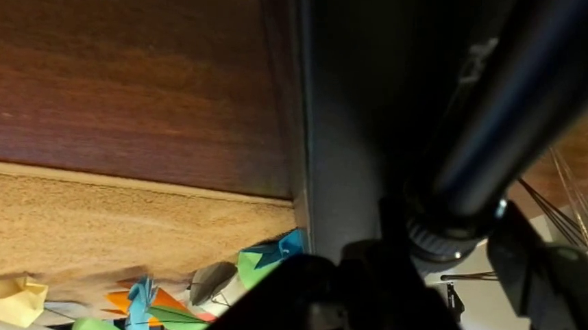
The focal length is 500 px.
The beige cloth at [49, 224] and the ribbed collar at [435, 247] are 30 cm apart.
Point [244, 183] and point [511, 294] are 23 cm apart.
Point [436, 194] and point [193, 181] are 22 cm apart.
Point [219, 152] and point [77, 229] are 15 cm apart.
